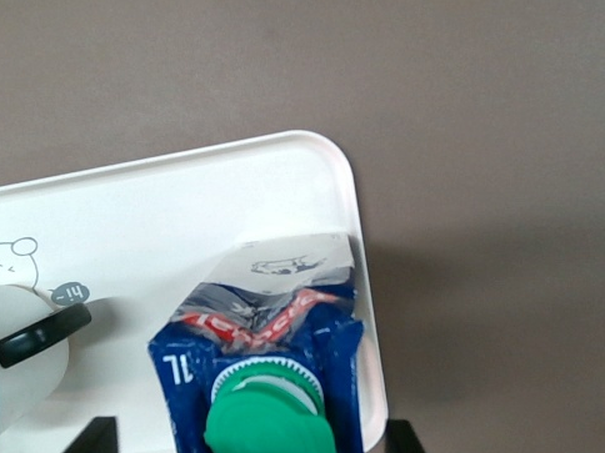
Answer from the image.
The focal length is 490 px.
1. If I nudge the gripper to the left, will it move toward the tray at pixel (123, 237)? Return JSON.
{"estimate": true}
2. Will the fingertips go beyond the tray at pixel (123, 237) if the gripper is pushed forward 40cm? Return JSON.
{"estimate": true}
